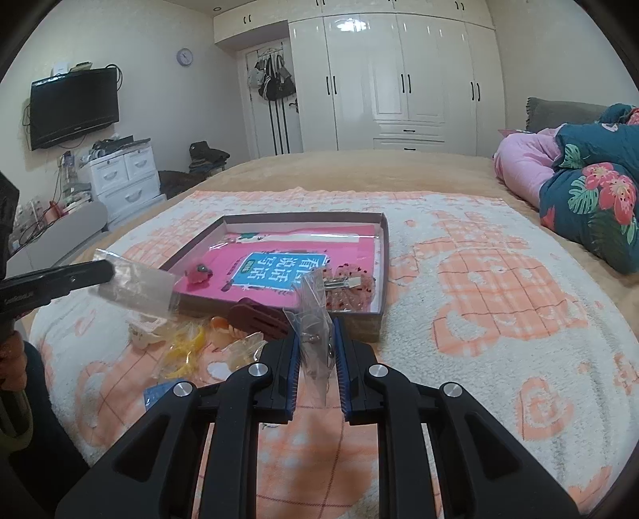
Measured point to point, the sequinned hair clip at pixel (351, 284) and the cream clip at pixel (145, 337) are 23.5 cm apart.
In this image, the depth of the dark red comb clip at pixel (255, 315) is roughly 20.7 cm.
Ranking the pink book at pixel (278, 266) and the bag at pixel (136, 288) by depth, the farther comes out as the pink book.
